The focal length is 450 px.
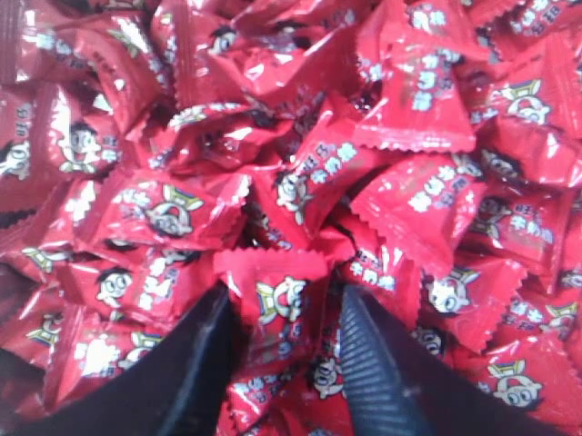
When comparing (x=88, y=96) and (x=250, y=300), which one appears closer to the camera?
(x=250, y=300)

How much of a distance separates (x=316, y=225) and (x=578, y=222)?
0.254ft

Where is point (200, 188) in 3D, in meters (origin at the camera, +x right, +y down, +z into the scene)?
(-0.024, -0.003, 0.121)

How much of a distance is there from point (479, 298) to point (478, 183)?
35 millimetres

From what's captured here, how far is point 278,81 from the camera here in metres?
0.11

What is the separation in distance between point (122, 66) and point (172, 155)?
3.1 centimetres

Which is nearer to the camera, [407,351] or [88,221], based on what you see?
[407,351]

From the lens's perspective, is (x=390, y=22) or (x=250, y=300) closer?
(x=250, y=300)

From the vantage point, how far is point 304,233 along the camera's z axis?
12.5 cm

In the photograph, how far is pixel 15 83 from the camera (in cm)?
13.6

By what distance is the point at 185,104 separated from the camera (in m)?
0.13

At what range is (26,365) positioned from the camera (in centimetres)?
14.1

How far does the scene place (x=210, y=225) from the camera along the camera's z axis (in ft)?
0.40

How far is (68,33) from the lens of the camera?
12.2 centimetres

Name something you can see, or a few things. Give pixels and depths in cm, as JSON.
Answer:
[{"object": "red candies", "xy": [409, 119], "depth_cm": 11.6}]

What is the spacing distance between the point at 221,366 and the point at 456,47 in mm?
101

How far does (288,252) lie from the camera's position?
0.371ft

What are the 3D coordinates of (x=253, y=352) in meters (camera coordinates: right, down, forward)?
(-0.009, 0.039, 0.115)
